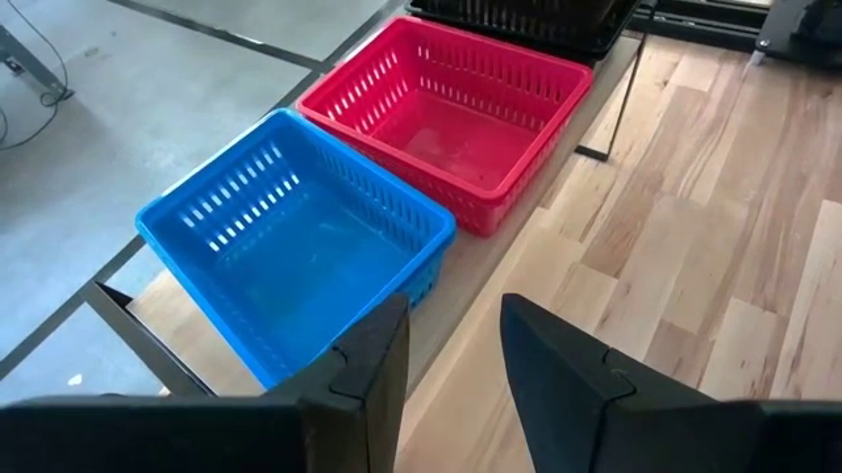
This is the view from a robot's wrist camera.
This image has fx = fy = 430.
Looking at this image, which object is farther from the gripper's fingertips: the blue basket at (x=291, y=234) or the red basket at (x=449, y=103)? The red basket.
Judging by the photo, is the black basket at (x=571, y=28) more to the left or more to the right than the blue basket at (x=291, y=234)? Right.
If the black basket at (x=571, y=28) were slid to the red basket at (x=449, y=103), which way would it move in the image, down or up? Down.
